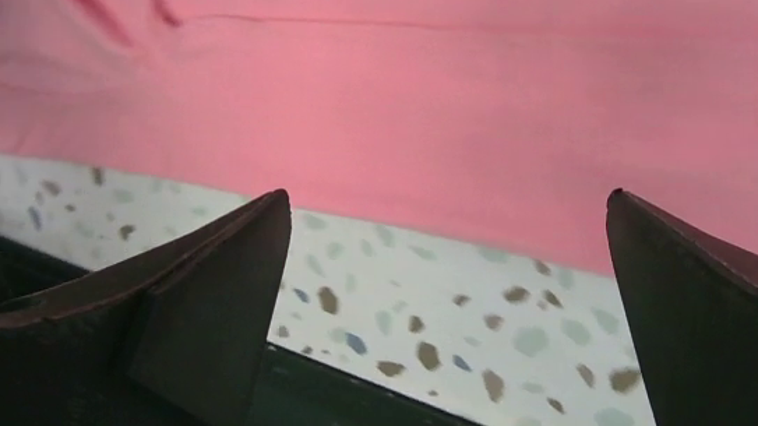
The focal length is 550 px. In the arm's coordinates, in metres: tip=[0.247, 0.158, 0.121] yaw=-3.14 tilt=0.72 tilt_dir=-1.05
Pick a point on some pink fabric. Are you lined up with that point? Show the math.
Pink fabric: pixel (501, 9)
Spot straight below the gripper: (548, 114)
Offset right in the picture ≈ -0.022 m
Offset up in the picture ≈ 0.047 m
Picture right, in the arm's axes = (cos(yaw), sin(yaw)) = (cos(-3.14), sin(-3.14)) = (-1.000, -0.002)
Picture up, in the arm's axes = (-sin(yaw), cos(yaw)) = (0.002, -1.000)
Move = offset right × picture right + offset up × picture up = -0.022 × (-1.000, -0.002) + 0.047 × (0.002, -1.000) = (0.022, -0.047) m
Goal = tip + move = (0.247, 0.158) + (0.022, -0.047) = (0.269, 0.111) m
Distance to move = √(0.022² + (-0.047)²) = 0.052 m
Lined up (within 0.02 m)? 0.052 ≥ 0.02, so no
